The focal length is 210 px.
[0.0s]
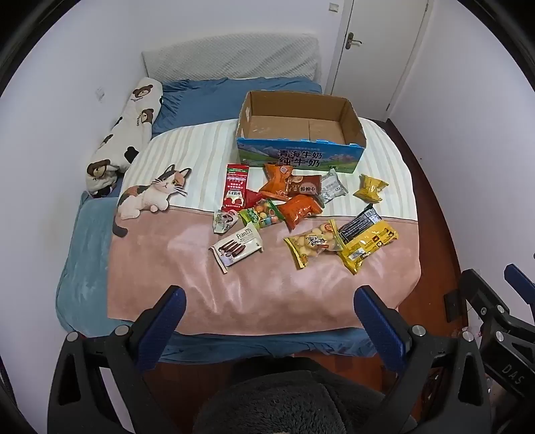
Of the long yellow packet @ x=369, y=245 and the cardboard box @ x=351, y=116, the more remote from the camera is the cardboard box.
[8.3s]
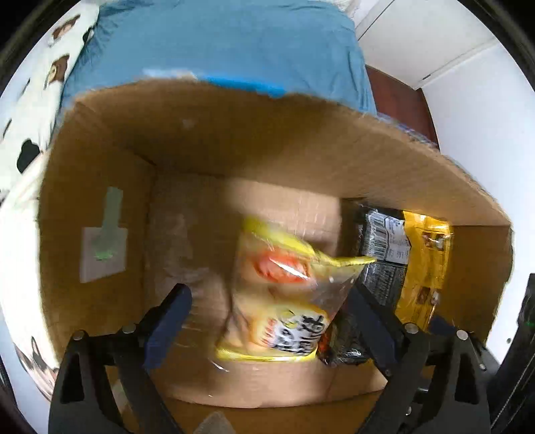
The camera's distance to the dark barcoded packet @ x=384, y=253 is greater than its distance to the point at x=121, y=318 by 1.4 inches.
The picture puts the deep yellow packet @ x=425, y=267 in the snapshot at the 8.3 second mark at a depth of 5.7 inches.
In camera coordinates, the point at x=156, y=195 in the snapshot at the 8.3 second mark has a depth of 5.3 inches.
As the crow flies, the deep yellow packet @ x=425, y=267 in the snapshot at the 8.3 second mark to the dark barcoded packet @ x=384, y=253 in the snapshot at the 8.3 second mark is 2.2 inches.
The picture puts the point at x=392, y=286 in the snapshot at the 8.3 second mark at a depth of 5.4 inches.
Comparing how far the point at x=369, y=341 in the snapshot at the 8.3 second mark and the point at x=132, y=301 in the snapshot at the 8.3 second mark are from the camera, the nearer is the point at x=369, y=341 in the snapshot at the 8.3 second mark.
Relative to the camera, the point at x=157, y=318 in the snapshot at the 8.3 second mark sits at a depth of 2.8 inches.
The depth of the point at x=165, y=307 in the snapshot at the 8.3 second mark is 3.1 inches.
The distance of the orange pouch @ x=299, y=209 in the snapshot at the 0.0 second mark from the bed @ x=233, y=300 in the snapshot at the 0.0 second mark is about 9.1 inches.
